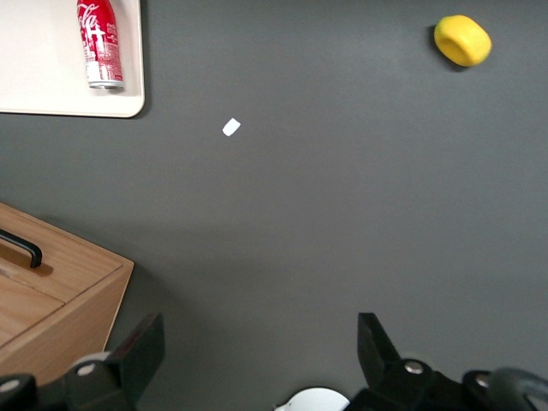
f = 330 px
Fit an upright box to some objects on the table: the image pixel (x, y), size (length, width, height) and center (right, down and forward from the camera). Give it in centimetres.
- yellow lemon: [459, 38]; [8.5, 5.0, 4.7]; [27.6, -24.3, 48.4] cm

